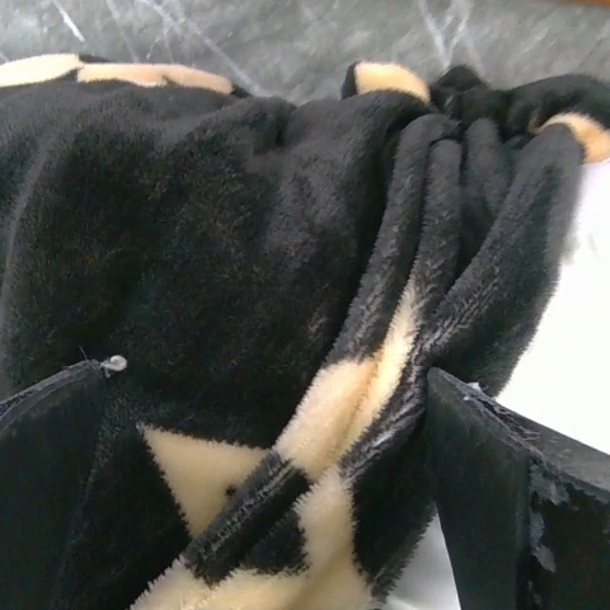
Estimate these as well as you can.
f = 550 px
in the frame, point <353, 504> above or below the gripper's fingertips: Below.
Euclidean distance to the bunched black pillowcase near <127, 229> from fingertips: 56 millimetres.
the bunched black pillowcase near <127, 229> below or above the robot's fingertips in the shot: Above.
